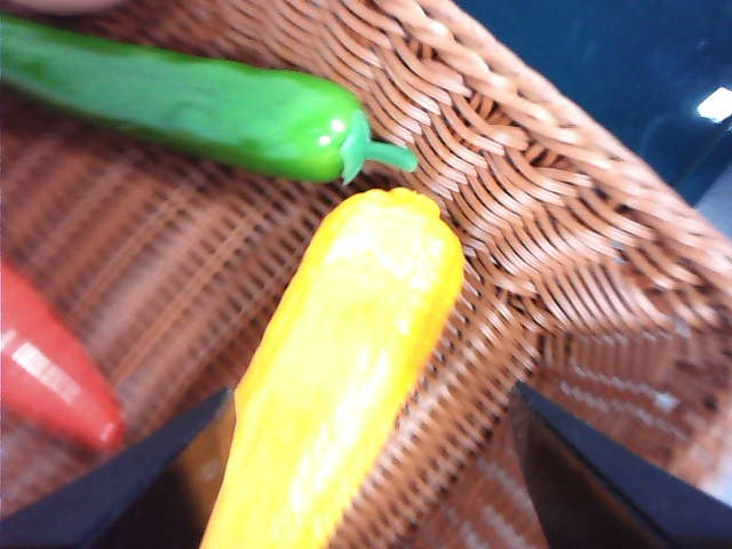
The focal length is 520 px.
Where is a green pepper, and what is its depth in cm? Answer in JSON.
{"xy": [291, 125], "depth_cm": 14.9}
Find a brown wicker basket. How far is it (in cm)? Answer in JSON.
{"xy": [164, 252], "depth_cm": 18.2}
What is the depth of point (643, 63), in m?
0.195
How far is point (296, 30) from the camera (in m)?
0.160
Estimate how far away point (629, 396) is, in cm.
15.4
